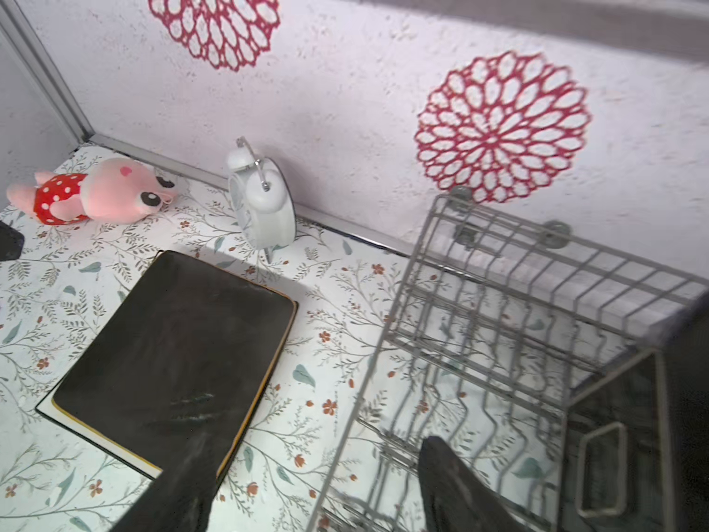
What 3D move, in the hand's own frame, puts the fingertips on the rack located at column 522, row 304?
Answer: right: 28.4 cm, down: 14.0 cm, forward: 30.1 cm
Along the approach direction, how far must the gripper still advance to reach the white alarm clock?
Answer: 31.4 cm
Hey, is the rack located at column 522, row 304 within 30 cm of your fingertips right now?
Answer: no
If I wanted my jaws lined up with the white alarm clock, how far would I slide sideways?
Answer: left: 6.7 cm
